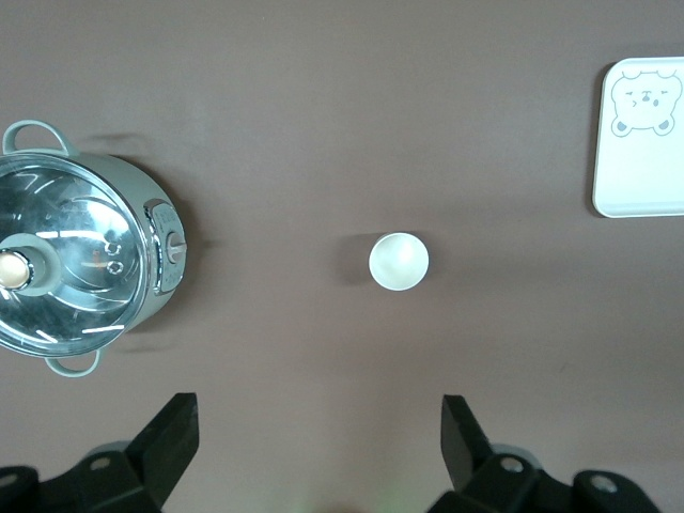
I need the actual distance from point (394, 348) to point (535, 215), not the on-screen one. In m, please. approx. 0.295 metres
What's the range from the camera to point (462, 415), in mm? approx. 133 millimetres
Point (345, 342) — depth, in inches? approx. 25.5 inches
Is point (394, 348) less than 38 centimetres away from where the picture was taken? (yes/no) no
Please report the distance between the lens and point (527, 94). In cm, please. approx. 58.3 centimetres
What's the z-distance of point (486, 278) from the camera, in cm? approx. 63.5 centimetres
